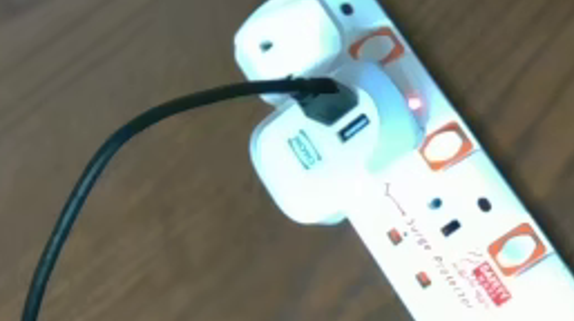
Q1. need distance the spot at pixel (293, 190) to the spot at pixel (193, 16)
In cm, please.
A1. About 13.8 centimetres

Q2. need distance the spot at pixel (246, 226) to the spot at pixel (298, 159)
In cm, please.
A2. About 8.1 centimetres

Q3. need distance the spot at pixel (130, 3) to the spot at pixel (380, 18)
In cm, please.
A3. About 14.6 centimetres

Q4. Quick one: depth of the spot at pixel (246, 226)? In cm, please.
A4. About 36.2 centimetres

